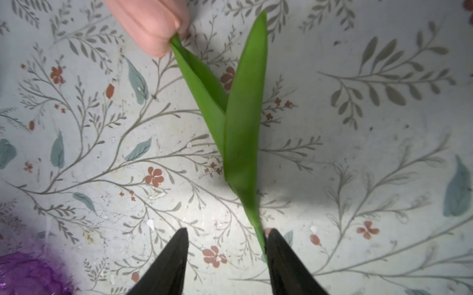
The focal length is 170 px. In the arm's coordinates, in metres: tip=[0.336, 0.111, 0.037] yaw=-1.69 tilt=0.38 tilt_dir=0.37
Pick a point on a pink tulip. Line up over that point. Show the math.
Pink tulip: at (151, 21)
Spot straight below the gripper: (233, 211)
Offset right in the image ≈ -0.035 m
Offset up in the image ≈ 0.107 m
Image right, in the arm's axes = (cos(yaw), sin(yaw)) = (cos(-1.69), sin(-1.69)) = (-0.119, -0.993)
Image up, in the arm's axes = (-sin(yaw), cos(yaw)) = (0.993, -0.119)
Move = offset right × image right + offset up × image up = -0.035 × (-0.119, -0.993) + 0.107 × (0.993, -0.119) = (0.110, 0.022) m
Goal = tip + move = (0.336, 0.111) + (0.110, 0.022) = (0.446, 0.133) m
Distance to move = √(0.110² + 0.022²) = 0.112 m
Already lined up (within 0.02 m)? 0.112 ≥ 0.02, so no
